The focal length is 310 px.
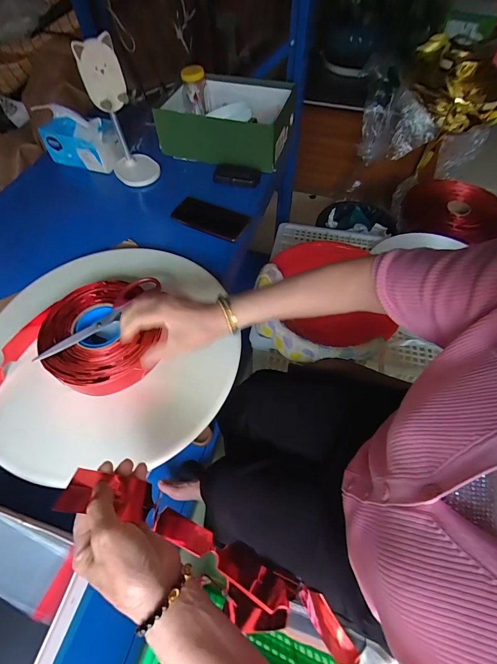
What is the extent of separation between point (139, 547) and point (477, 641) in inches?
9.09

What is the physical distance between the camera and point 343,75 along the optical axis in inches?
53.28

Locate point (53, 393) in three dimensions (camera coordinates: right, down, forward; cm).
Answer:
(-28.1, 8.9, 44.8)

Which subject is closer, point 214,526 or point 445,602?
point 445,602

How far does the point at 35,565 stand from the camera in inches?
14.13

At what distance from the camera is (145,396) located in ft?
1.49

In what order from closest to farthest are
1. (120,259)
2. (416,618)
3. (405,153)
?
(416,618) < (120,259) < (405,153)

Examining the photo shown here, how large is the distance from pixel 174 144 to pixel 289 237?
0.41m

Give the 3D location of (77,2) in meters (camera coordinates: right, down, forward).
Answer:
(-0.443, -0.852, 0.817)

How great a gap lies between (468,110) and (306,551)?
140.8 centimetres

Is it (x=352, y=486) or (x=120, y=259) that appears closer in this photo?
(x=352, y=486)

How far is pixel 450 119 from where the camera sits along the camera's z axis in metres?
1.09

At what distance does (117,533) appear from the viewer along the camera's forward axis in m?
0.24

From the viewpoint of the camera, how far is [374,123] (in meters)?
1.23

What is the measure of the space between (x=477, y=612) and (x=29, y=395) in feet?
1.72

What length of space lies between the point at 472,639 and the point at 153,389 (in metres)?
0.40

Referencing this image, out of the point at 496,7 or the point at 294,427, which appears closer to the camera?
the point at 294,427

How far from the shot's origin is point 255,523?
0.48 metres

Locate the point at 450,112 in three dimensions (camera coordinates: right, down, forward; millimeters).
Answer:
(679, -736, 1068)

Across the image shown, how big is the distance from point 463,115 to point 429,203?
28.7 cm

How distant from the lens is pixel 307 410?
0.60 m

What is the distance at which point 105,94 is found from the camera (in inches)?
25.30

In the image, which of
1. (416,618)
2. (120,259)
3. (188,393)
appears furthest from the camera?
(120,259)
